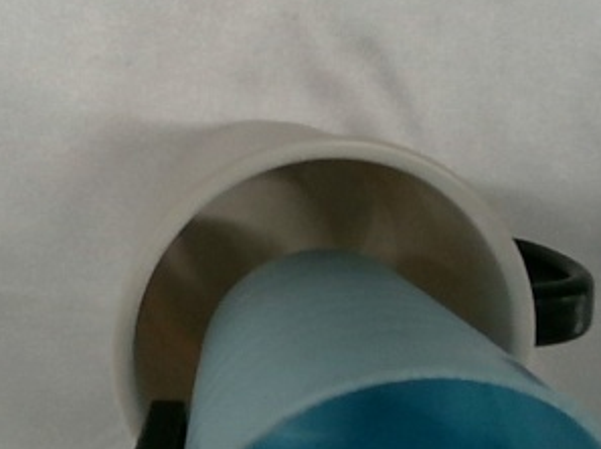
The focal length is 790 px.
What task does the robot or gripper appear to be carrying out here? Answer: Putting a blue cup into a mug, or lifting it out
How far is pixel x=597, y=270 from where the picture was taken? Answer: roughly 11.1 inches
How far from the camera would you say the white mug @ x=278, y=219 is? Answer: roughly 10.0 inches
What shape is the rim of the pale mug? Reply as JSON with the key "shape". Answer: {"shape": "round"}
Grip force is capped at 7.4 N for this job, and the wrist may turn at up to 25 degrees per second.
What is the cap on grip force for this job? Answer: 7.4 N
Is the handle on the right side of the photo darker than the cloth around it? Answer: Yes, the handle is much darker than the pale cloth.
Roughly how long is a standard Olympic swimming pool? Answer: A standard Olympic swimming pool is 50 metres long.
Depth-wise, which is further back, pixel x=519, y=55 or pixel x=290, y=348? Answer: pixel x=519, y=55
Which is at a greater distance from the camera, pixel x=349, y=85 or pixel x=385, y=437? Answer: pixel x=349, y=85
